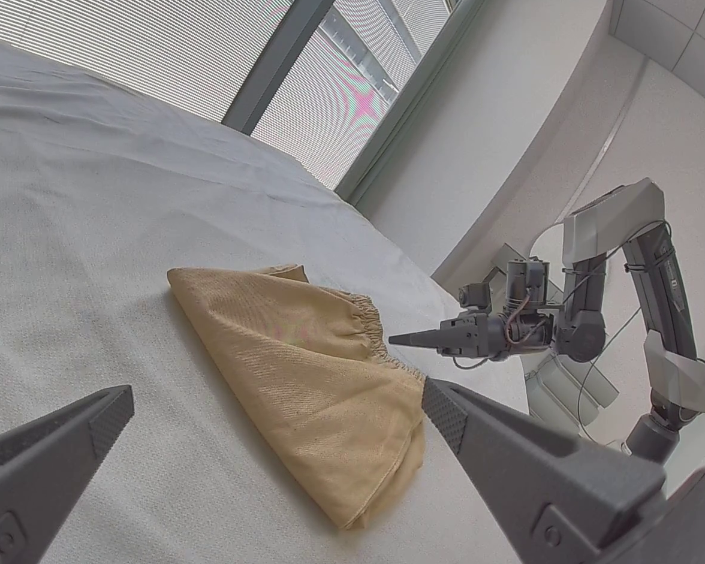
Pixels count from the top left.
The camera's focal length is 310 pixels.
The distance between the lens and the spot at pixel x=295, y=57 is 1.175 metres.
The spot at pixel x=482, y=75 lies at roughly 1.795 metres from the camera.
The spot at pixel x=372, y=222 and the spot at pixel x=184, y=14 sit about 1.691 metres from each other.
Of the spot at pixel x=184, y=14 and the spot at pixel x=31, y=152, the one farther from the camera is the spot at pixel x=184, y=14.
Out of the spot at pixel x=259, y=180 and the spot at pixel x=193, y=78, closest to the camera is the spot at pixel x=259, y=180.
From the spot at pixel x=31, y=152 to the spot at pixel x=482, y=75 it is 2.365 metres.
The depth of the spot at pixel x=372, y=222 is 2.188 metres.
